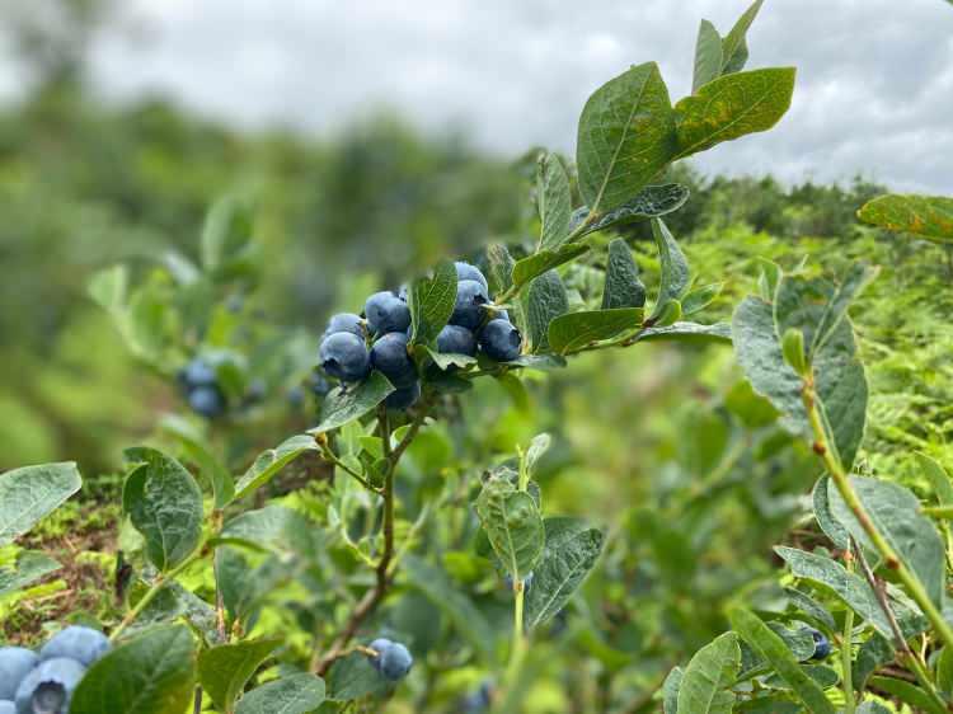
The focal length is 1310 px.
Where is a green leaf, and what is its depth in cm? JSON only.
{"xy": [624, 137], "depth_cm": 33.2}
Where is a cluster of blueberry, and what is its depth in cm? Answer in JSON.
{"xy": [395, 338], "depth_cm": 34.4}
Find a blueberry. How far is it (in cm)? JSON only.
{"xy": [76, 646], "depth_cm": 30.3}
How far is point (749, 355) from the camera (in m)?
0.311
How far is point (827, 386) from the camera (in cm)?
30.6
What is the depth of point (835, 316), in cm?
30.1
